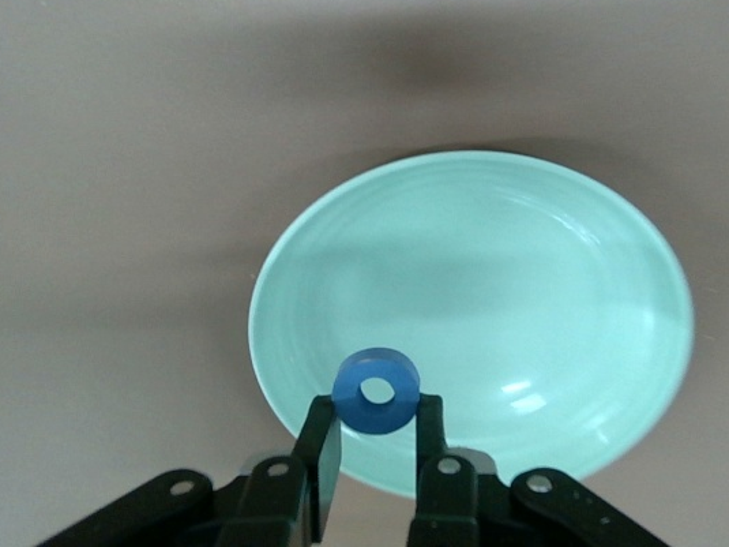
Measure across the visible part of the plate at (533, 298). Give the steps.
Actual span ≈ 18.9 cm
Edge pixels: (264, 262), (688, 358)
Span in the image = √((688 − 264)² + (358 − 262)²) = 435 px
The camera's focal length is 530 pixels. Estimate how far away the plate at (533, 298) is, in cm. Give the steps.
Depth = focal length × actual span ÷ span in the image = 530 × 18.9 ÷ 435 = 23.0 cm
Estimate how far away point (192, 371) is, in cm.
28.2
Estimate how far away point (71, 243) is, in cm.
24.9
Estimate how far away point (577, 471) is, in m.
0.268
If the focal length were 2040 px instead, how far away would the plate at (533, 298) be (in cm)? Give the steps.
Depth = focal length × actual span ÷ span in the image = 2040 × 18.9 ÷ 435 = 88.6 cm
